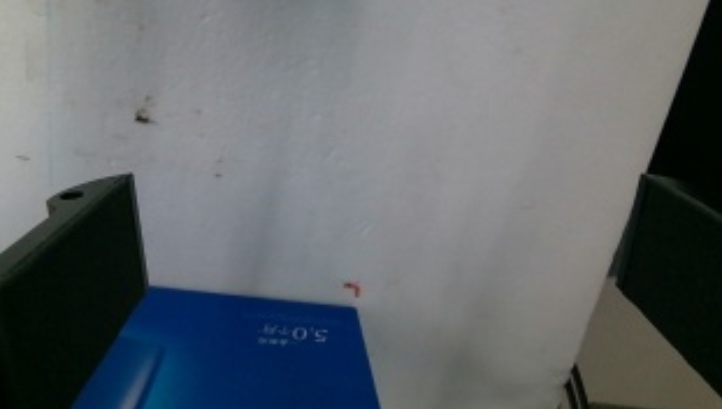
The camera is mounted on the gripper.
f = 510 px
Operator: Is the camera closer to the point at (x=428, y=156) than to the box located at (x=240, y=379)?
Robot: no
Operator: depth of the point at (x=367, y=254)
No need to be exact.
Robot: Depth: 0.27 m.
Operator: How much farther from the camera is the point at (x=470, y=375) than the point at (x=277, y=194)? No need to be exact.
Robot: My estimate is 0.06 m.
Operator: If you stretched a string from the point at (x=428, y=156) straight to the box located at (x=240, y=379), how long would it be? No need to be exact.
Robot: approx 0.13 m
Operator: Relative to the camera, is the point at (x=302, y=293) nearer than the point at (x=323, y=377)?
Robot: no
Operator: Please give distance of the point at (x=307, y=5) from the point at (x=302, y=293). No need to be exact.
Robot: roughly 0.14 m
